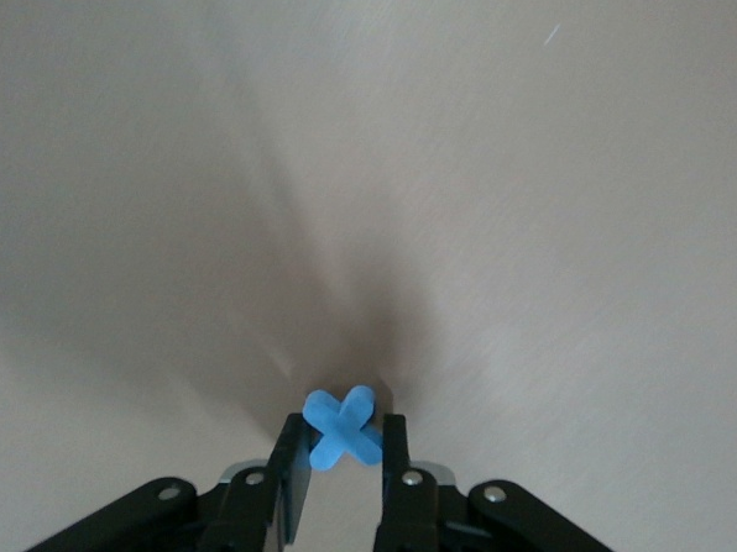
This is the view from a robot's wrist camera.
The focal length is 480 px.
Prompt: i need the depth for the cross at pixel x=343, y=426
Answer in mm.
Response: I'd say 147 millimetres.

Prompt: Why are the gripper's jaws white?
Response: The gripper's jaws are actually black, not white.

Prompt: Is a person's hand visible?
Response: No, no hand is visible.

Prompt: how far between the spot at pixel x=421, y=432 and the spot at pixel x=82, y=510
Answer in mm.
Response: Roughly 119 millimetres.

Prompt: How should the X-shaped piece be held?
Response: Grip it gently from both sides so it doesn't bend or slip.

Prompt: Quick check: how far is the cross at pixel x=343, y=426 from the spot at pixel x=19, y=54 (mm)?
Response: Roughly 143 millimetres in a straight line.

Prompt: Work out which of the spot at pixel x=594, y=492 and the spot at pixel x=19, y=54 is closer to the camera.
Response: The spot at pixel x=19, y=54 is in front.

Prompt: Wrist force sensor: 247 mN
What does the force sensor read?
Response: 247 mN

